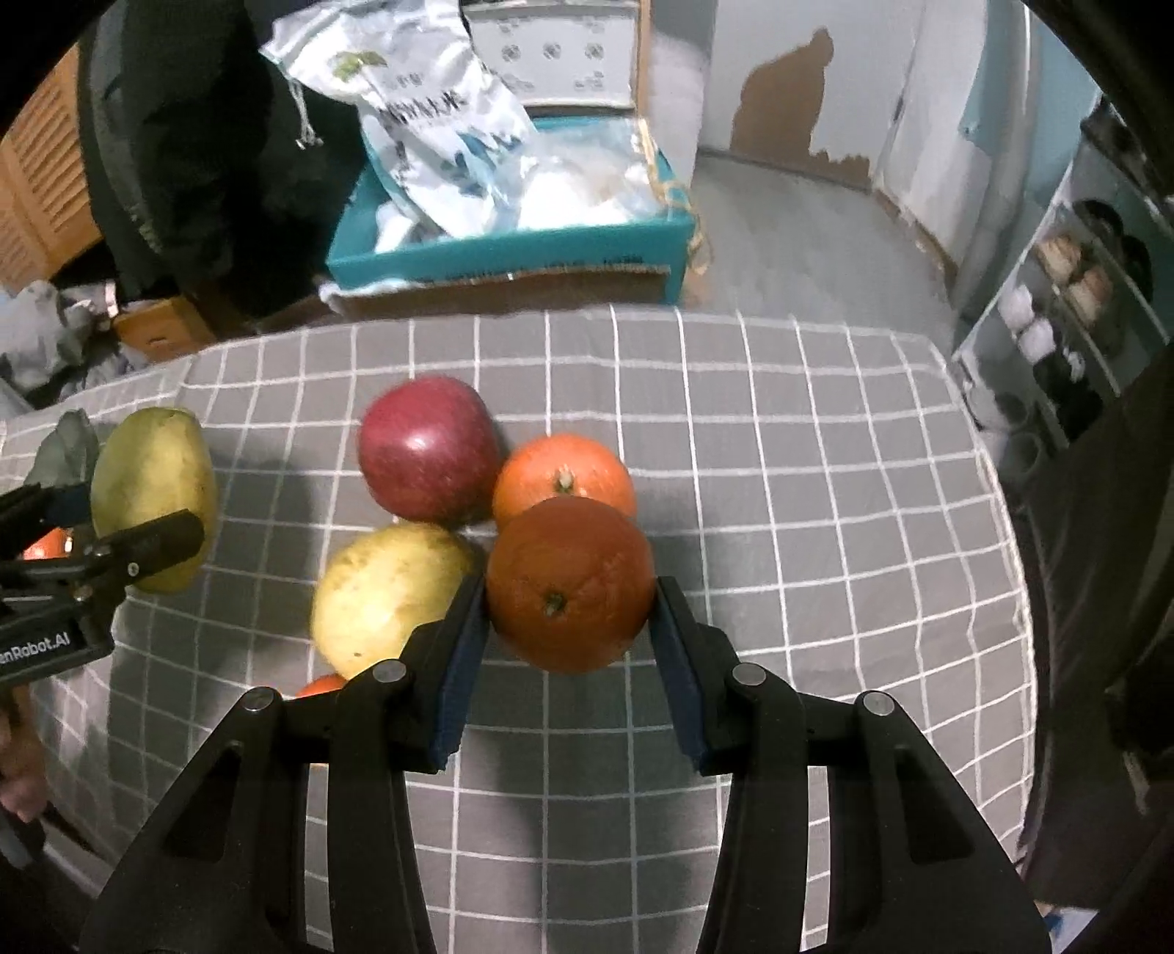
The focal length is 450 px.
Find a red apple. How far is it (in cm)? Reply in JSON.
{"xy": [430, 458], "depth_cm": 17.4}
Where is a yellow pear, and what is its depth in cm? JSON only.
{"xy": [388, 595], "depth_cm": 15.7}
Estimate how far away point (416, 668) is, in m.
0.076
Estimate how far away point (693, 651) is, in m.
0.080
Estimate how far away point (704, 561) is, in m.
0.218
